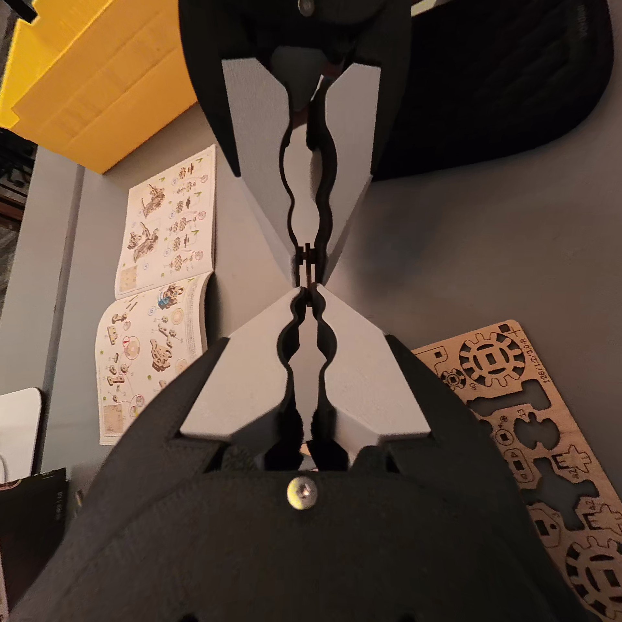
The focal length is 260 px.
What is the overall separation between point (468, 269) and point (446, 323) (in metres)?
0.036

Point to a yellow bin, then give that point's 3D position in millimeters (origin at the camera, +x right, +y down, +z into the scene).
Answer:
[84, 84], at (-240, -240, 276)

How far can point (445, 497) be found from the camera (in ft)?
0.162

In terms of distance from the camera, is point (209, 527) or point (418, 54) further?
point (418, 54)

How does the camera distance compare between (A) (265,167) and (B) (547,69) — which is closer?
(A) (265,167)

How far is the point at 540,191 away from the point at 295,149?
19.1cm

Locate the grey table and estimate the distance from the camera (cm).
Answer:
(471, 252), 16.4 cm

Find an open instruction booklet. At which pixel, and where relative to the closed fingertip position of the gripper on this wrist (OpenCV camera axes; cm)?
(161, 270), offset (-15.7, -2.9, 12.3)

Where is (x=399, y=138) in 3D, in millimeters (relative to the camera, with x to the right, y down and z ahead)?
(61, -118, 179)

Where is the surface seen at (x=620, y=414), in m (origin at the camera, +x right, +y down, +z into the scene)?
(0.146, 0.049, 0.123)

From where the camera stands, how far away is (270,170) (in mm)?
119

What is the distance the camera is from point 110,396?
0.256 metres

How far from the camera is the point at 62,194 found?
41.9 cm

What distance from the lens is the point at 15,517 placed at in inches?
8.85

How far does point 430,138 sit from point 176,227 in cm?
25.3

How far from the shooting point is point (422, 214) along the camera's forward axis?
7.17 inches

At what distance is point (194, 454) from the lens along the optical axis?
6.0 centimetres

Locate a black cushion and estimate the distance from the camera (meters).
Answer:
[488,84], 0.164 meters

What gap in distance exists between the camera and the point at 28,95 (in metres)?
0.272

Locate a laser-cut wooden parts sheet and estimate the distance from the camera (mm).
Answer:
(504, 387), 140 mm

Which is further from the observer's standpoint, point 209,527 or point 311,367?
point 311,367

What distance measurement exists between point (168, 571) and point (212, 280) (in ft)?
0.755
